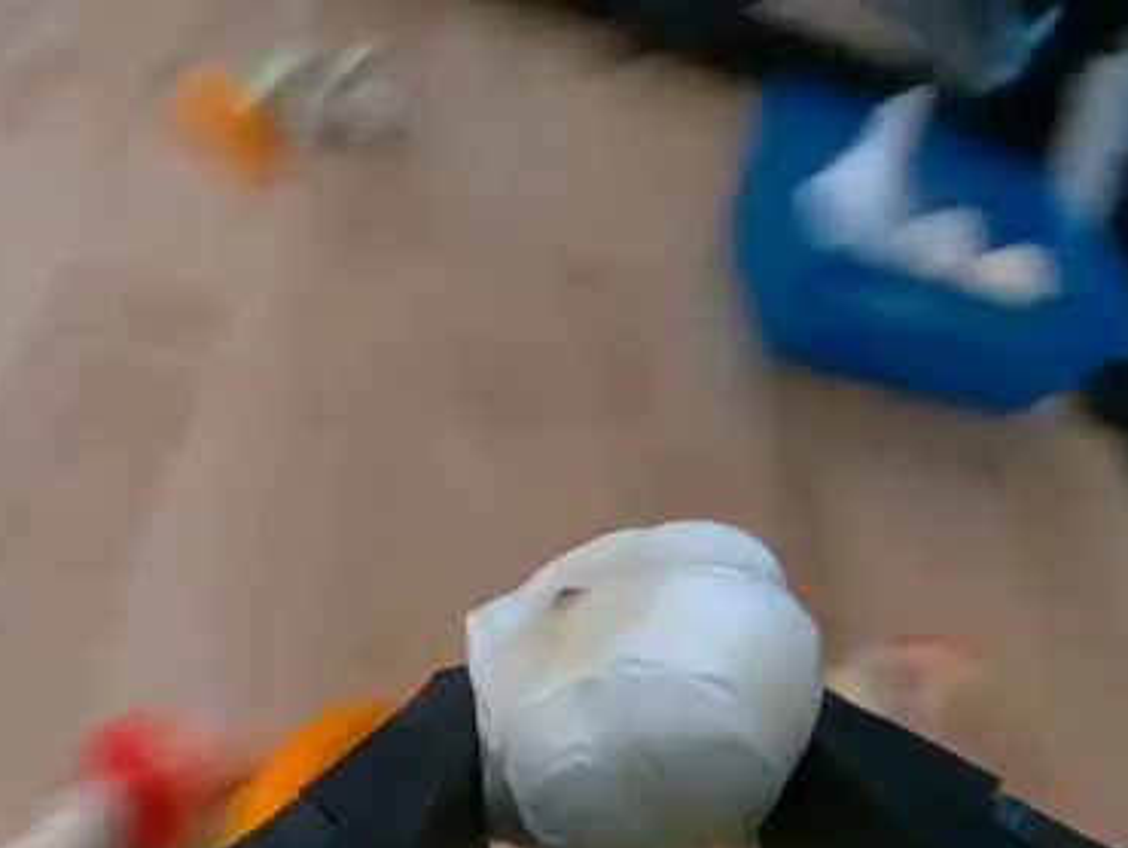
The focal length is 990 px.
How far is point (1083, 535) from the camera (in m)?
0.380
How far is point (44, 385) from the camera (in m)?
0.262
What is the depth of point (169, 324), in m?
0.290
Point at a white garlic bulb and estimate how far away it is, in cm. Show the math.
Position in the image: (641, 693)
Edges: (476, 705), (820, 691)
Size in the image = sqrt((820 - 476)^2 + (705 - 691)^2) = 344 px
Real size ≈ 3.1 cm
Depth = focal length * real size / size in the image = 990 * 3.1 / 344 = 8.9 cm
